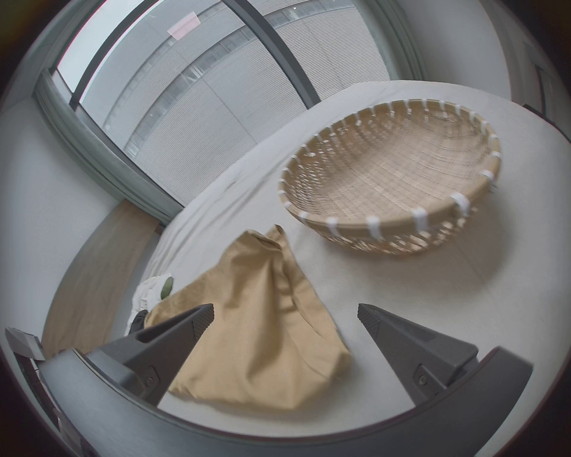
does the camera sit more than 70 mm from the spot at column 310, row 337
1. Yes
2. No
1. Yes
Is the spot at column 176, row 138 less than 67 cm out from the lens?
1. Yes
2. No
2. No
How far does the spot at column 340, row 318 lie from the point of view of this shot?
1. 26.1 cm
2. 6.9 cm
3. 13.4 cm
3. 13.4 cm
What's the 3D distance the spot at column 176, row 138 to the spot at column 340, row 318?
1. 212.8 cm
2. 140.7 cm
2. 140.7 cm
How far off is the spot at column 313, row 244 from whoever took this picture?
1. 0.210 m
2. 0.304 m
1. 0.210 m
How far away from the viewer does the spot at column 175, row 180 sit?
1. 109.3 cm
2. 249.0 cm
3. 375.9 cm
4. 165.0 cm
1. 109.3 cm
